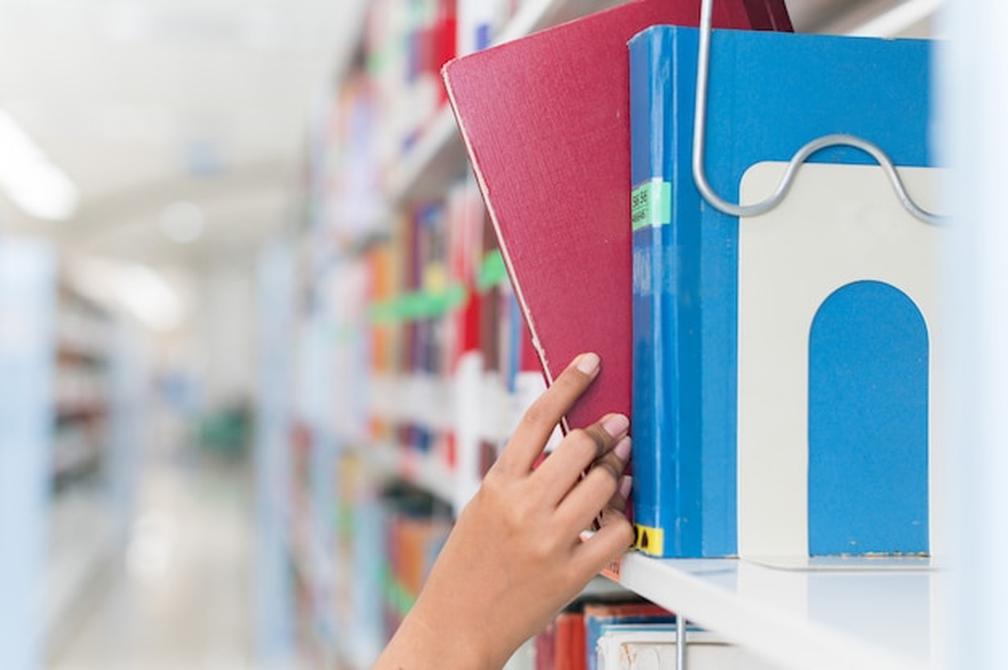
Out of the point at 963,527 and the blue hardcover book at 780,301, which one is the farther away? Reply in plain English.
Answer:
Seen from the camera, of the point at 963,527 and the blue hardcover book at 780,301 the further one is the blue hardcover book at 780,301.
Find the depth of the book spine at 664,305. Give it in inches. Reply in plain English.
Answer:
The range from the camera to the book spine at 664,305 is 35.4 inches.
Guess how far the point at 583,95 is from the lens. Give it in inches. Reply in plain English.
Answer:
Looking through the camera, the point at 583,95 is about 38.0 inches away.
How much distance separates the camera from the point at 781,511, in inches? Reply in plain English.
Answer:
The distance between the lens and the point at 781,511 is 35.3 inches.
